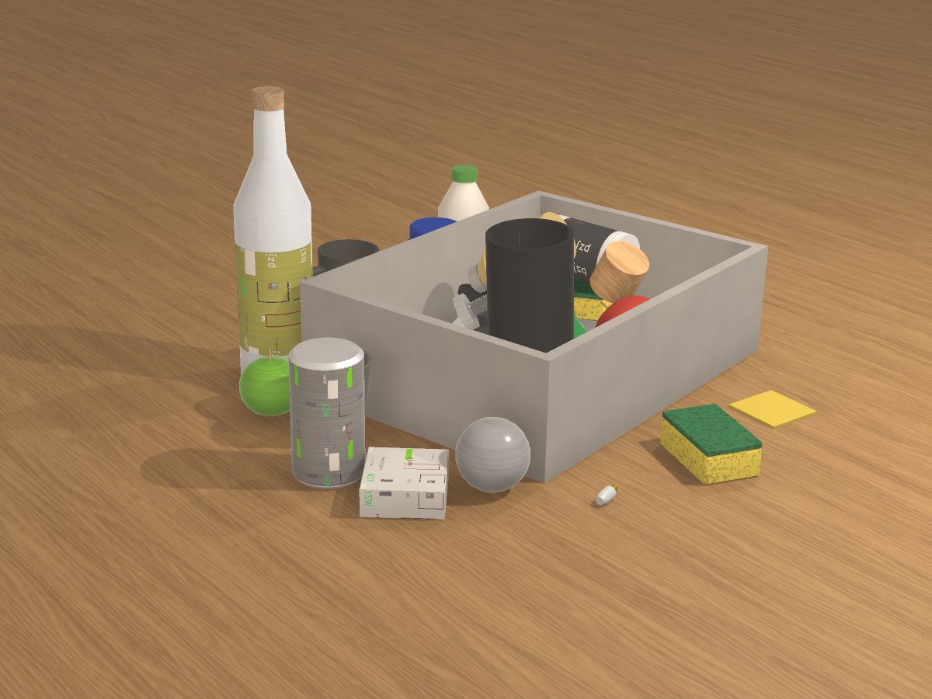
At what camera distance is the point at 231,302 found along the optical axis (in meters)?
1.768

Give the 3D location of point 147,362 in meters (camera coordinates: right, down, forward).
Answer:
(-0.336, 0.014, 1.606)

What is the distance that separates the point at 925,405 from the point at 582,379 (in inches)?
15.49

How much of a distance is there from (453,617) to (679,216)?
3.426ft

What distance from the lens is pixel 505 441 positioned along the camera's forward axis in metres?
1.320

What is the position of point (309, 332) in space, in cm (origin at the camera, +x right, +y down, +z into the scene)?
(-15.5, -1.7, 150.8)

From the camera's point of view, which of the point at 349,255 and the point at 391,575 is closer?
the point at 391,575

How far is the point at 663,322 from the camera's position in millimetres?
1473

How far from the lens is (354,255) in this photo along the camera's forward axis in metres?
1.714

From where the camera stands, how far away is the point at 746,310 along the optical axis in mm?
1614

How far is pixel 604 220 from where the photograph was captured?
1722mm

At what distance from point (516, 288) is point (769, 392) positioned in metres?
0.309

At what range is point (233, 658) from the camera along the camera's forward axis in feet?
3.659

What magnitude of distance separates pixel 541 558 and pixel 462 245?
1.682 feet

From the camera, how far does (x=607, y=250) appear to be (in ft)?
5.058

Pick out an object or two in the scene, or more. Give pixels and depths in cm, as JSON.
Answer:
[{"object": "bottle", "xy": [270, 238], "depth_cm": 147.7}, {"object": "sponge", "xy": [711, 443], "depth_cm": 137.2}]

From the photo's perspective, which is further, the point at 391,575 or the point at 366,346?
the point at 366,346
